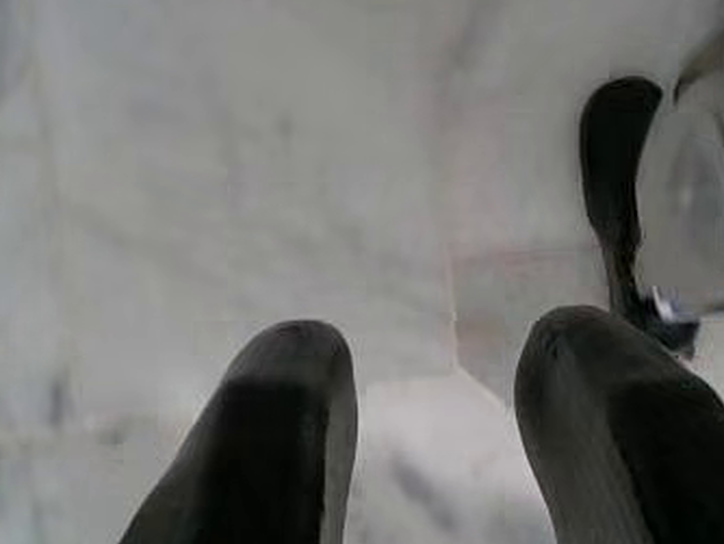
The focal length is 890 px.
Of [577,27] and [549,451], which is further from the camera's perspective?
[577,27]

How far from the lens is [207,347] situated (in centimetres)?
72.2

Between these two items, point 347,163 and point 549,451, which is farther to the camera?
point 347,163

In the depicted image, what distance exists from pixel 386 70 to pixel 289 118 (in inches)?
3.34

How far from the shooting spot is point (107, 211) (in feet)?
2.404

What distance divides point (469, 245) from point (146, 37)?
0.308 meters

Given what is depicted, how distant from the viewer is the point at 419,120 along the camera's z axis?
672mm

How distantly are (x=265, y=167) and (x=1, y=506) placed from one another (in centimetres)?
39.3

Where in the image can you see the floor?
(109,92)

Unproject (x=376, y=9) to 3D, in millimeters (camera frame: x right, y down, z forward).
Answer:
(11, -199, 672)

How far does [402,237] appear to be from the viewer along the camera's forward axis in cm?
68.1

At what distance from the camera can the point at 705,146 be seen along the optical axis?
29.7 cm

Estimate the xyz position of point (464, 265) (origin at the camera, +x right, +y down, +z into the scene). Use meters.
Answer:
(0.079, -0.005, 0.673)

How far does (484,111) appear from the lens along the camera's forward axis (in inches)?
26.01

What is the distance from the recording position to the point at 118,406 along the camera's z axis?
746 millimetres

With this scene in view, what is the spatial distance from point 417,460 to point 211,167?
0.933 feet

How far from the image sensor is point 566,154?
651 mm

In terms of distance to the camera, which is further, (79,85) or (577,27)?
(79,85)
